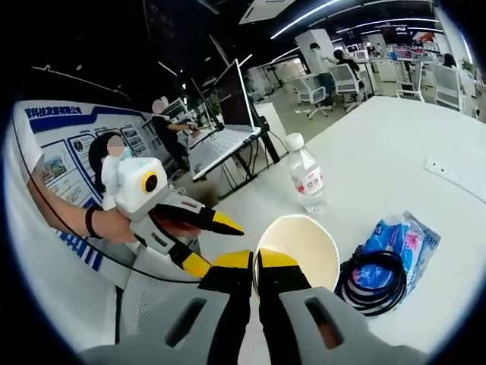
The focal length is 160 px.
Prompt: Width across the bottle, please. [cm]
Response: 5.4 cm

